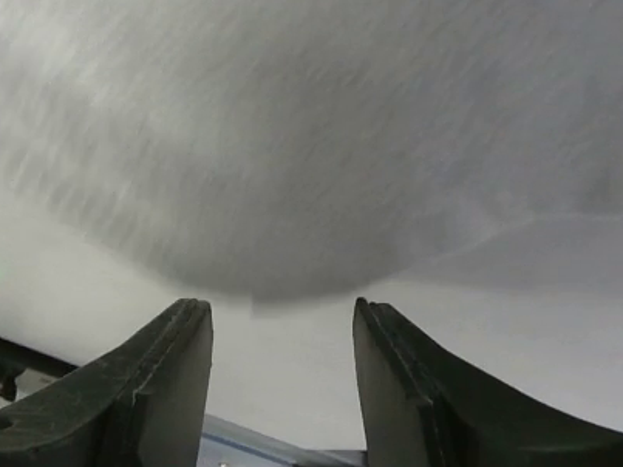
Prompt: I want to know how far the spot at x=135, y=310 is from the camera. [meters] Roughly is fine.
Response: 0.23

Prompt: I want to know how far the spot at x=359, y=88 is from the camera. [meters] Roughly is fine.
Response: 0.10

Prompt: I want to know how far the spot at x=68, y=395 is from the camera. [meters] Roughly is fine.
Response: 0.08

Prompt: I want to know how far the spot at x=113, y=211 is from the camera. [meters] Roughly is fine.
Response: 0.16

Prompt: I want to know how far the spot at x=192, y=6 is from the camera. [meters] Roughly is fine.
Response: 0.09

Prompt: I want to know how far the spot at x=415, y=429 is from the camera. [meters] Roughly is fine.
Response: 0.09

